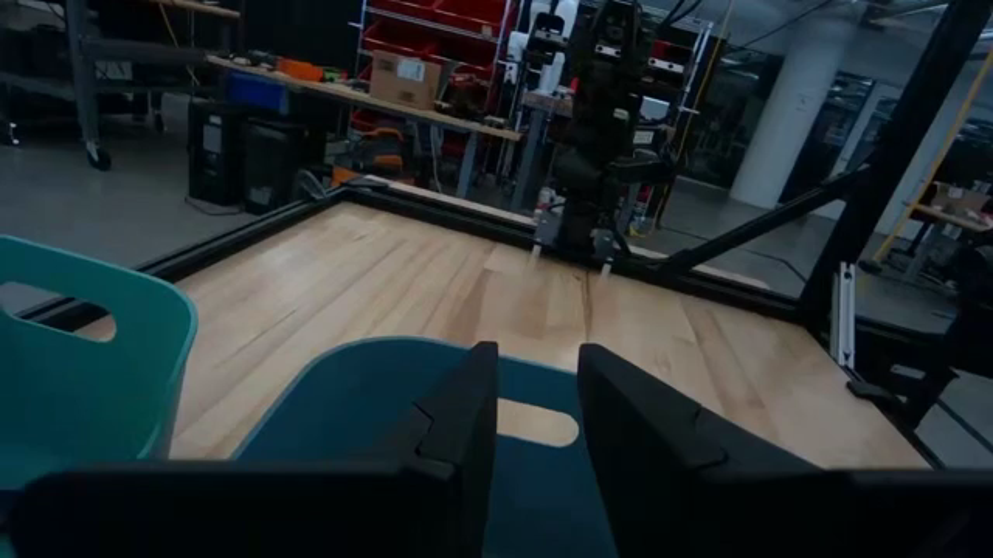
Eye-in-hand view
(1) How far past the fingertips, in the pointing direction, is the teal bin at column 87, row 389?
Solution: 12.0 cm.
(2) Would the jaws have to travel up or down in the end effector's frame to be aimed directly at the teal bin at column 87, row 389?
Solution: Down.
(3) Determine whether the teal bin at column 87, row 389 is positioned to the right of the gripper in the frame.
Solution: No.
